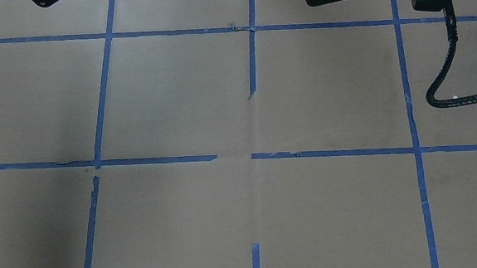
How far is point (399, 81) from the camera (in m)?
0.921
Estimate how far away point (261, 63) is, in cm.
95.1
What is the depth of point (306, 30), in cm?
97.7
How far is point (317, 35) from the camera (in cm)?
97.1
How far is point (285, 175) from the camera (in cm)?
86.7
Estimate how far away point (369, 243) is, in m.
0.821
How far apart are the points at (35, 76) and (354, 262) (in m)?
0.596
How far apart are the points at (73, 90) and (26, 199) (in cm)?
19.6
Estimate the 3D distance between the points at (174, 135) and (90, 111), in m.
0.148
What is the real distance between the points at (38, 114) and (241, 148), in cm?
33.7
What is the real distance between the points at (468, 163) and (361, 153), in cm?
15.8
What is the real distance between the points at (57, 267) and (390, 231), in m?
0.478
